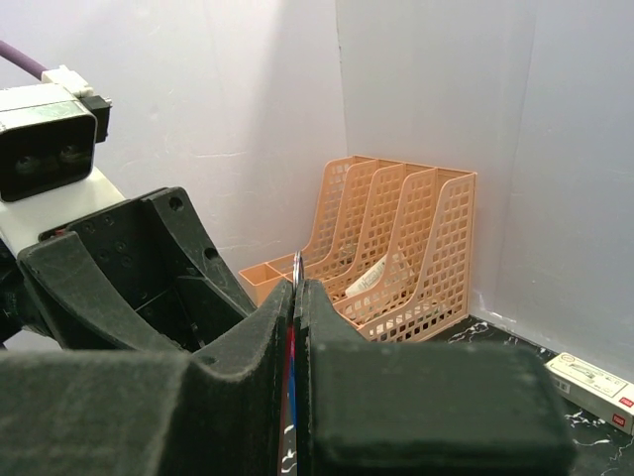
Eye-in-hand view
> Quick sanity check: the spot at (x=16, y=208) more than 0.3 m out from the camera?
no
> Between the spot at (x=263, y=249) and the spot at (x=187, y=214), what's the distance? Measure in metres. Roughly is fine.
0.67 m
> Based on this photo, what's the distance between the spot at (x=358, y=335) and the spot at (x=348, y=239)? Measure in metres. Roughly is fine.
0.74 m
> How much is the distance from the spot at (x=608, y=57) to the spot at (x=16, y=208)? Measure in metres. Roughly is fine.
0.64 m
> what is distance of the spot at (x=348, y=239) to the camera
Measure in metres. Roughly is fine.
0.83 m
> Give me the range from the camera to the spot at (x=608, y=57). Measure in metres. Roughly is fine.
0.50 m
